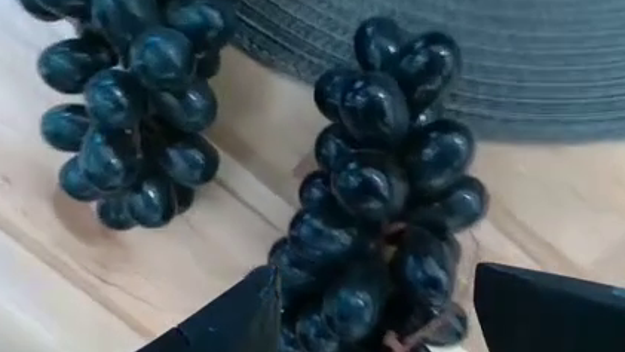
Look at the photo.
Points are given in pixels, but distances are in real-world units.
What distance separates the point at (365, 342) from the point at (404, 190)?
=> Roughly 4.9 centimetres in a straight line.
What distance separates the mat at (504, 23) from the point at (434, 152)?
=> Roughly 6.1 centimetres in a straight line.
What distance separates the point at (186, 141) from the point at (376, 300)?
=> Roughly 8.0 centimetres in a straight line.
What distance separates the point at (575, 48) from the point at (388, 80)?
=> Roughly 7.4 centimetres in a straight line.
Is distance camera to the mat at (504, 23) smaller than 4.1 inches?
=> no
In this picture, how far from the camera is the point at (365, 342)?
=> About 13.8 centimetres.
